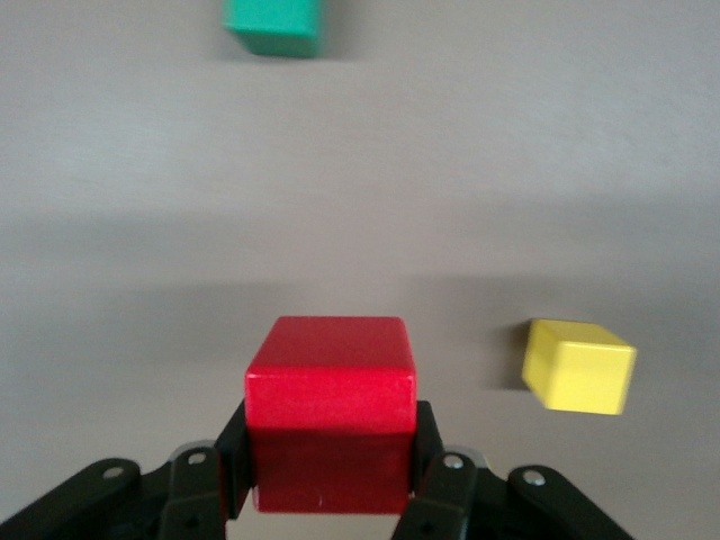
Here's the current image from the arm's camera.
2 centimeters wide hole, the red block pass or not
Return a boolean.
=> false
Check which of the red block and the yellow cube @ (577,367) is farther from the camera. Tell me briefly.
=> The yellow cube, I'd say.
